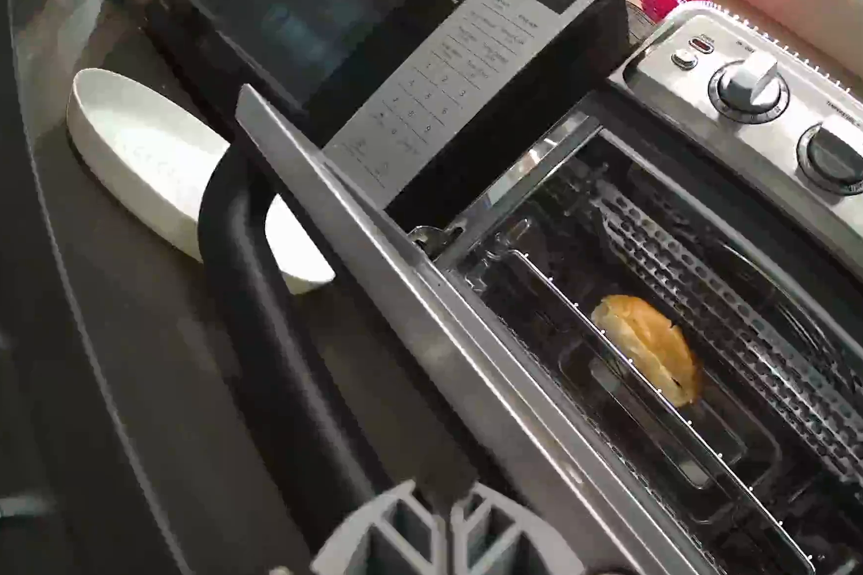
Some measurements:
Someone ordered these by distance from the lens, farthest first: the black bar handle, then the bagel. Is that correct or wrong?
Wrong

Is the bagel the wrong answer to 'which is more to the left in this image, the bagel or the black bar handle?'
Yes

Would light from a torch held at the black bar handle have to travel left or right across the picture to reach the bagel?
Right

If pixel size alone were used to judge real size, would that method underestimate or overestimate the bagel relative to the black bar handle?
Underestimate

